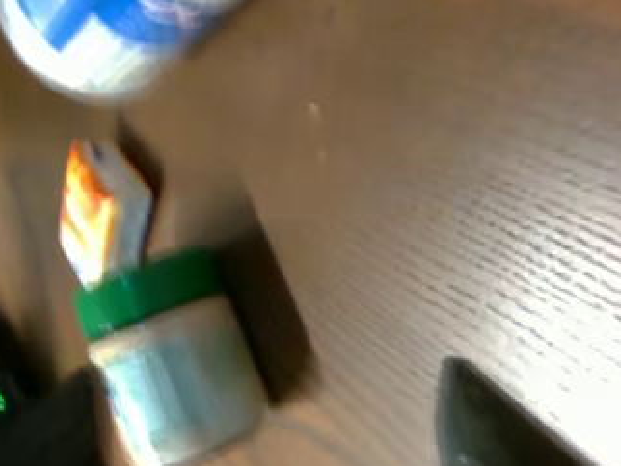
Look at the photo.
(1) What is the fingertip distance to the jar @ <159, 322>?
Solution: 16.8 cm
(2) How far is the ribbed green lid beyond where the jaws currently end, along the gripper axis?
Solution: 15.2 cm
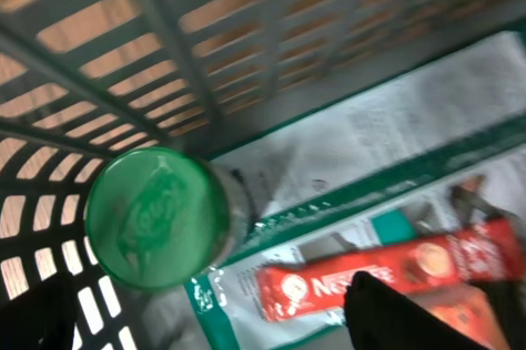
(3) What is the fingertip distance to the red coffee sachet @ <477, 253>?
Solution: 19.8 cm
